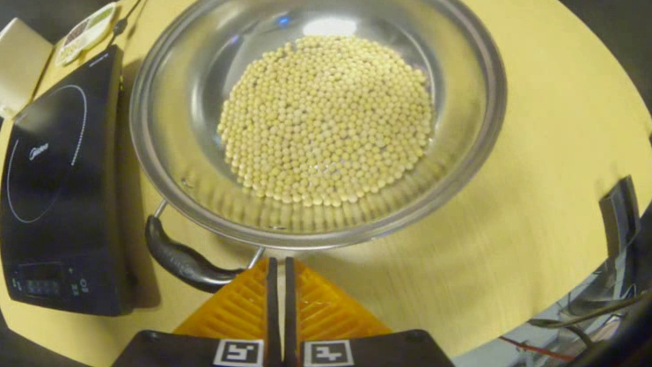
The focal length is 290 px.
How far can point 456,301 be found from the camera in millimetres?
182

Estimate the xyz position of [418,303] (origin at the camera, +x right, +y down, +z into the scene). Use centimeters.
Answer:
(7.1, 10.1, 18.5)

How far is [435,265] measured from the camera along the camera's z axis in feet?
0.63

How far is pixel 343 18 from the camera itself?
0.23 m

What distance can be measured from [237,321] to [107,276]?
0.15 meters

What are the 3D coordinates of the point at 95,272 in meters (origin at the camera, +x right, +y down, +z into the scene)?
(-0.176, 0.091, 0.160)

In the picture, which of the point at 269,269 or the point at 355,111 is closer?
the point at 269,269

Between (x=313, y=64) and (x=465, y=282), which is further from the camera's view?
(x=313, y=64)

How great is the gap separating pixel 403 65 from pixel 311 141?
0.11 meters

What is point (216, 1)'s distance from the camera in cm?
19.7

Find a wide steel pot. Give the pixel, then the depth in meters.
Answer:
(174, 94), 0.208 meters

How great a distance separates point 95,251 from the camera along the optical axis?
16.6cm

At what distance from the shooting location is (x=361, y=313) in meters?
0.10

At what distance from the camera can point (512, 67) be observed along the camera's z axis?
0.24 meters

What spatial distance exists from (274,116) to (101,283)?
21.7 centimetres

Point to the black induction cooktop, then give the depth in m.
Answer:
(60, 173), 0.193 m

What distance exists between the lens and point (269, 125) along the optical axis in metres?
0.23

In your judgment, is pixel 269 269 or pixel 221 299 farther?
pixel 269 269

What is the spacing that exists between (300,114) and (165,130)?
0.368ft
